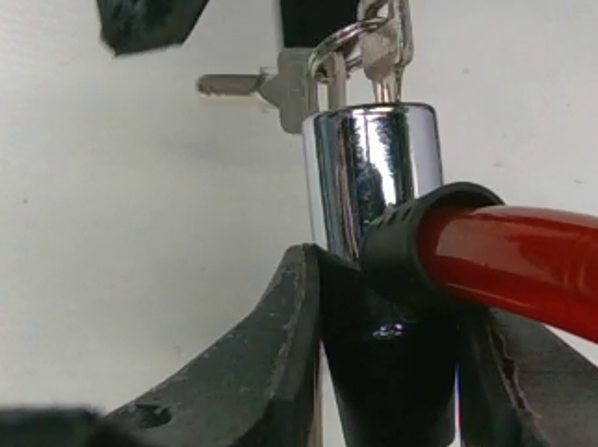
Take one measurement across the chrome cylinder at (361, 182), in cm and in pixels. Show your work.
Real size ~ 2.3 cm
Edge pixels: (308, 187), (441, 175)
Size in the image = sqrt((441 - 308)**2 + (187 - 175)**2) = 134 px
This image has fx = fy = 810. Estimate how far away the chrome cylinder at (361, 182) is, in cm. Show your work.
Depth = focal length * real size / size in the image = 810 * 2.3 / 134 = 13.9 cm
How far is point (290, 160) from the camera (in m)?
0.286
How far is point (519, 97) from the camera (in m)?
0.358
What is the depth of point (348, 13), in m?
0.167
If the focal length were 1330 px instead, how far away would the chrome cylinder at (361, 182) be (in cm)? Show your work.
Depth = focal length * real size / size in the image = 1330 * 2.3 / 134 = 22.8 cm
